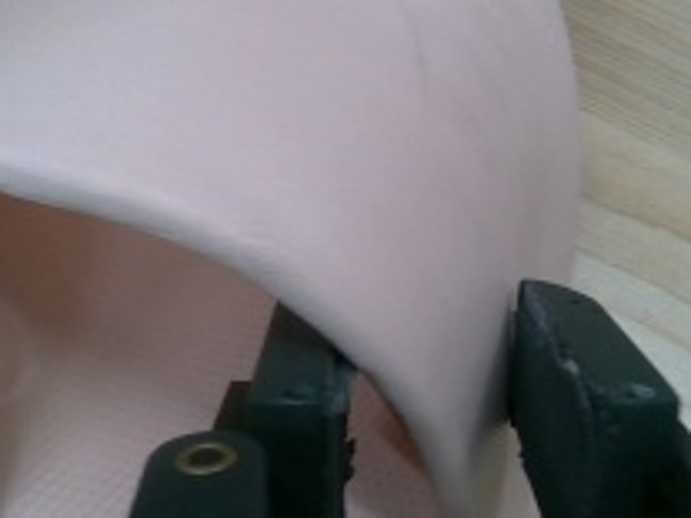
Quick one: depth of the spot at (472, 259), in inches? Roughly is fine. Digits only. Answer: 4
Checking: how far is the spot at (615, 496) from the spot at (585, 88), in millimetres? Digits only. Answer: 117
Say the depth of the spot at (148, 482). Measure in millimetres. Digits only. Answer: 67
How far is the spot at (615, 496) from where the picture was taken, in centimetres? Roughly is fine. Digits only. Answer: 7
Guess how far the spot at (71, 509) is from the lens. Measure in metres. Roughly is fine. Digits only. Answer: 0.14
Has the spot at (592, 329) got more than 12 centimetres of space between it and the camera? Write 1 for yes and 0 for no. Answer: 0
